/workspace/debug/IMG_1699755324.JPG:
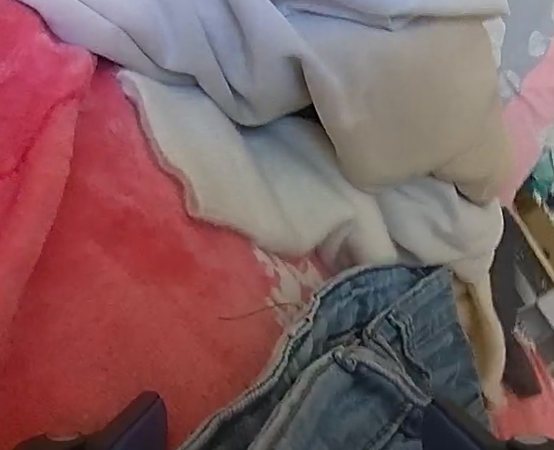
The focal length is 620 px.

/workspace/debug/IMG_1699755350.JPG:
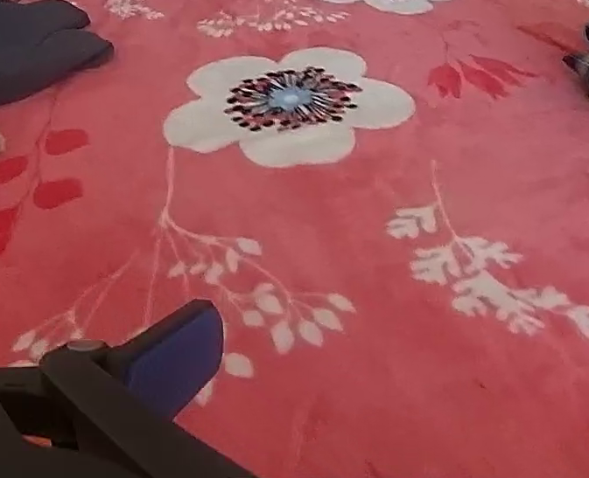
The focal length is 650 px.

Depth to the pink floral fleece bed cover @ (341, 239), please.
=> Looks like 449 mm.
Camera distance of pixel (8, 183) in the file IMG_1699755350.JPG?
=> Its depth is about 552 mm.
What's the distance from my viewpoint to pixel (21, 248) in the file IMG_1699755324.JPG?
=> That's 140 mm.
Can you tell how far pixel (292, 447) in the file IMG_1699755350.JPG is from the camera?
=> Pixel (292, 447) in the file IMG_1699755350.JPG sits about 314 mm away.
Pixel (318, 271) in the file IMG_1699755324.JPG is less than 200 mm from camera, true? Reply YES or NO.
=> NO
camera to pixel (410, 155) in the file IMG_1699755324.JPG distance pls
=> About 363 mm.
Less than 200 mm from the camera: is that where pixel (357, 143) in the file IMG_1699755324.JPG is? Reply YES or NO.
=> NO
